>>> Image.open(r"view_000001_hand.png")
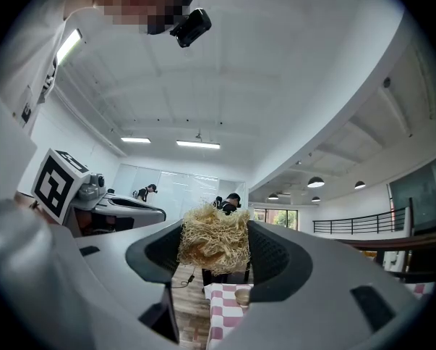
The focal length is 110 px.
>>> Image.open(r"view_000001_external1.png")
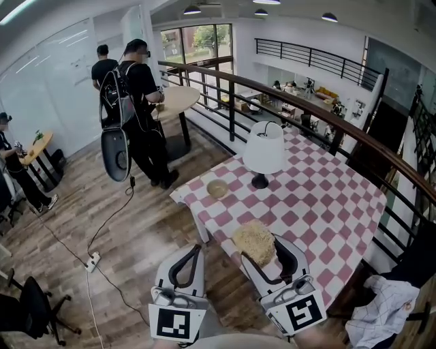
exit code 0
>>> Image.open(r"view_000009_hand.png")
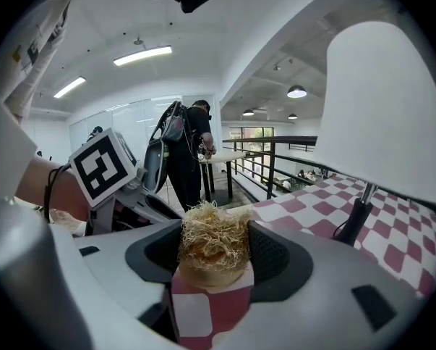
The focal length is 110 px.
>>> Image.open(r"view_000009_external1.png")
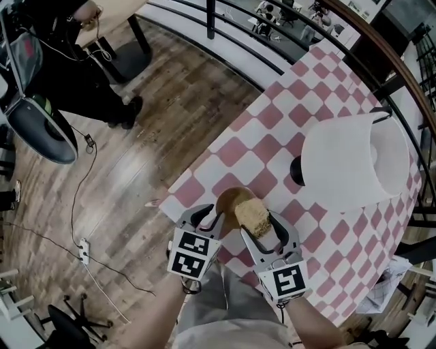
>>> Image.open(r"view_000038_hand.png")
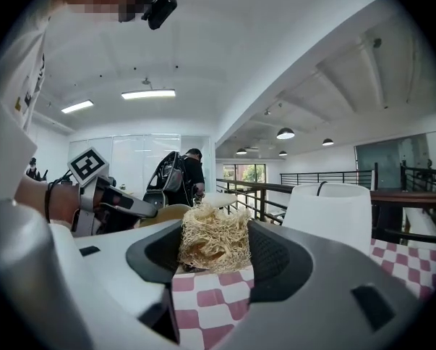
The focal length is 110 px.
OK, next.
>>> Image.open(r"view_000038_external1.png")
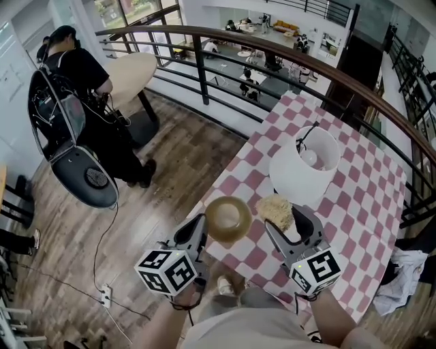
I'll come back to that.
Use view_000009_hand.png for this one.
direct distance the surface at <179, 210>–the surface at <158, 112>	2.78 meters
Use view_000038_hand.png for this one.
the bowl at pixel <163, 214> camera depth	0.20 meters
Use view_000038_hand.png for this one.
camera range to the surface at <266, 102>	1.31 meters
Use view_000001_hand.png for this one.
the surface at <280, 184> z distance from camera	6.01 meters
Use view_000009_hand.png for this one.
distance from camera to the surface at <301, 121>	5.45 meters
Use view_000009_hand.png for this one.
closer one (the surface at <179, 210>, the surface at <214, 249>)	The surface at <214, 249>
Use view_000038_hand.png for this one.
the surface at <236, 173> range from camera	7.09 meters
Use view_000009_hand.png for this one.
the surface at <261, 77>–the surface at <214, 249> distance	5.17 meters
